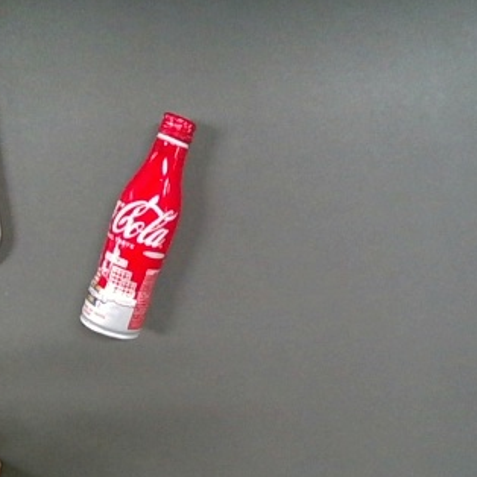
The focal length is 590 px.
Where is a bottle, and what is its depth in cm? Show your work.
Pixel: (146, 214)
Edge pixels: (105, 334), (180, 116)
Apparent size = sqrt((180 - 105)^2 + (334 - 116)^2) = 231 px
True size: about 18.6 cm
Depth = focal length * true size / apparent size = 590 * 18.6 / 231 = 47.5 cm
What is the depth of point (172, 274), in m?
0.522
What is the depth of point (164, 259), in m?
0.519
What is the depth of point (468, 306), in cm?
51.6
